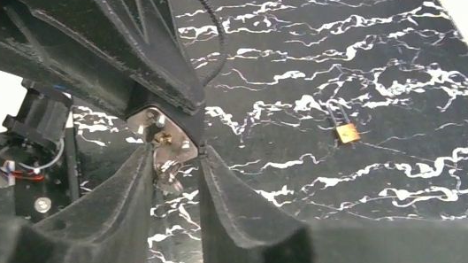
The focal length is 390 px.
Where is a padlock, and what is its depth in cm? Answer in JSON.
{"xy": [346, 130], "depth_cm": 58.0}
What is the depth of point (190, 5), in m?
0.668
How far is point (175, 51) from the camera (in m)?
0.153
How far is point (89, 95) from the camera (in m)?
0.144
